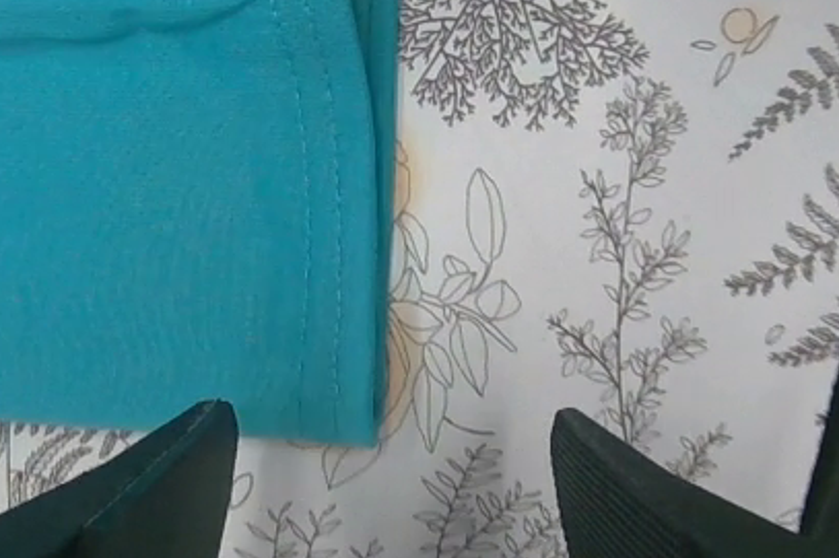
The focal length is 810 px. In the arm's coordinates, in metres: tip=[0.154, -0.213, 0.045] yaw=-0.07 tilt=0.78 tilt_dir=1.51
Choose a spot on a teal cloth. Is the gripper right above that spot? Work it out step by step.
Teal cloth: at (73, 66)
Going straight down, the gripper lands at: (390, 391)
Error right in the image: about -0.069 m
Error up in the image: about 0.070 m
Image right, in the arm's axes = (cos(yaw), sin(yaw)) = (cos(-0.07), sin(-0.07)) = (0.998, -0.070)
Image up, in the arm's axes = (-sin(yaw), cos(yaw)) = (0.070, 0.998)
Move = error right * image right + error up * image up = -0.069 * (0.998, -0.070) + 0.070 * (0.070, 0.998) = (-0.064, 0.075) m
Target = tip + move = (0.154, -0.213) + (-0.064, 0.075) = (0.090, -0.138) m
Length of the move = sqrt((-0.064)^2 + 0.075^2) = 0.099 m
Lined up (within 0.02 m)? 0.099 >= 0.02, so no
